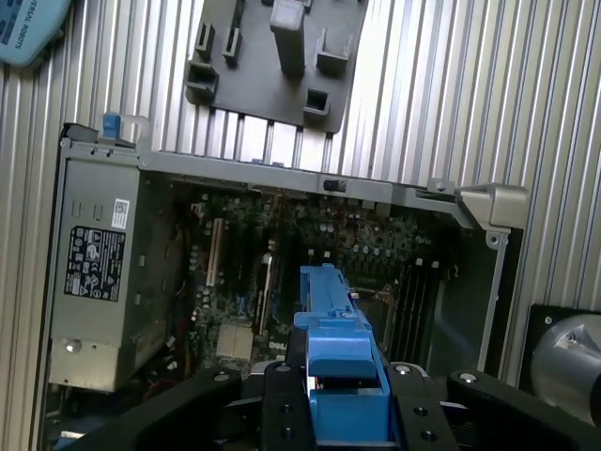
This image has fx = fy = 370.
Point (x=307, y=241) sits 47.9 cm from the camera.
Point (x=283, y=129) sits 49.1 cm from the camera.
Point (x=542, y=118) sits 48.9 cm from the camera.
